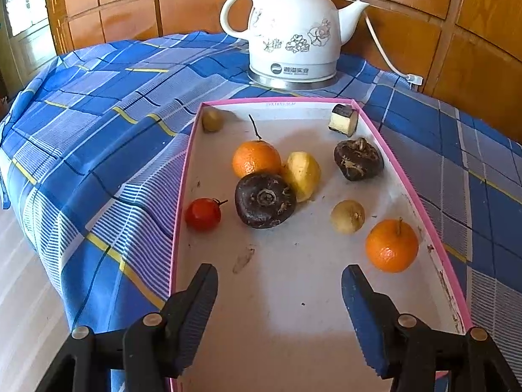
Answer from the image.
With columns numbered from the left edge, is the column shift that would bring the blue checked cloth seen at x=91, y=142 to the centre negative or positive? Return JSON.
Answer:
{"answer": "positive"}
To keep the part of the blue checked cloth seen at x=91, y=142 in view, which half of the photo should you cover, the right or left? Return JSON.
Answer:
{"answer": "right"}
